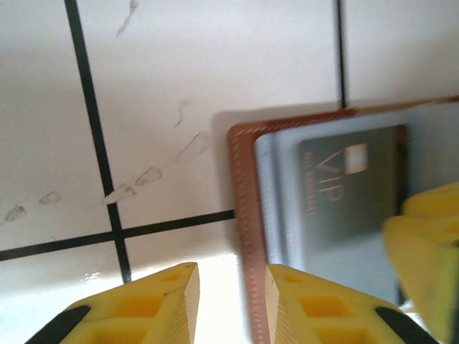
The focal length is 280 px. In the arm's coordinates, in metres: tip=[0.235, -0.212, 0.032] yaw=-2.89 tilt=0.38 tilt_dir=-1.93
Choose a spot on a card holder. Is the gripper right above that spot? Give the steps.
Card holder: pixel (244, 186)
Where the gripper would land: (217, 245)
Offset right in the picture ≈ 0.010 m
Offset up in the picture ≈ 0.026 m
Picture right, in the arm's axes = (cos(yaw), sin(yaw)) = (cos(-2.89), sin(-2.89)) = (-0.969, -0.249)
Picture up, in the arm's axes = (-sin(yaw), cos(yaw)) = (0.249, -0.969)
Move = offset right · picture right + offset up · picture up = 0.010 · (-0.969, -0.249) + 0.026 · (0.249, -0.969) = (-0.003, -0.028) m
New position = tip + move = (0.235, -0.212) + (-0.003, -0.028) = (0.232, -0.240) m
Length of the move = √((-0.003)² + (-0.028)²) = 0.028 m
Lined up (within 0.02 m)? 0.028 ≥ 0.02, so no
